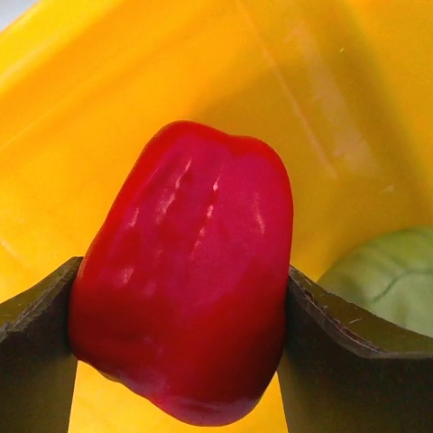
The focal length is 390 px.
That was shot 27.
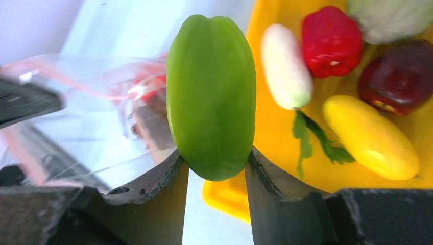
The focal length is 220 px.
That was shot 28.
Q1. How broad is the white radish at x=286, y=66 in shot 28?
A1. Around 0.056 metres across.

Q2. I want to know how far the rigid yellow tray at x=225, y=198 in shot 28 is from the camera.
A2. 0.304 metres from the camera.

